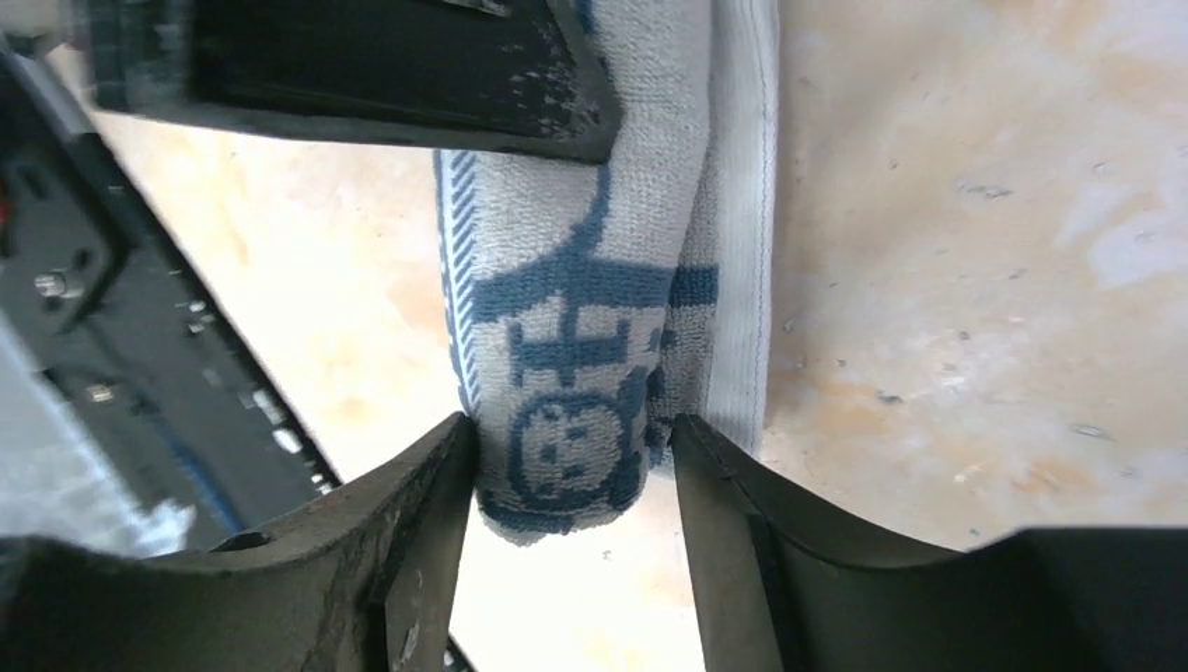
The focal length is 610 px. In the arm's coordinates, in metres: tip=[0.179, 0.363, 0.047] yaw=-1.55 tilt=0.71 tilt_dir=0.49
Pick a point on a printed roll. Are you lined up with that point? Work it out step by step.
Printed roll: at (582, 352)
Where the gripper would land if lowered straight down: (578, 423)
Error right in the picture ≈ 0.007 m
Error up in the picture ≈ 0.023 m
Picture right, in the arm's axes = (cos(yaw), sin(yaw)) = (cos(-1.55), sin(-1.55)) = (0.021, -1.000)
Picture up, in the arm's axes = (-sin(yaw), cos(yaw)) = (1.000, 0.021)
Move = error right × picture right + error up × picture up = 0.007 × (0.021, -1.000) + 0.023 × (1.000, 0.021) = (0.023, -0.007) m
Goal = tip + move = (0.179, 0.363) + (0.023, -0.007) = (0.202, 0.356) m
Distance to move = √(0.023² + (-0.007)²) = 0.024 m
Lined up (within 0.02 m)? 0.024 ≥ 0.02, so no
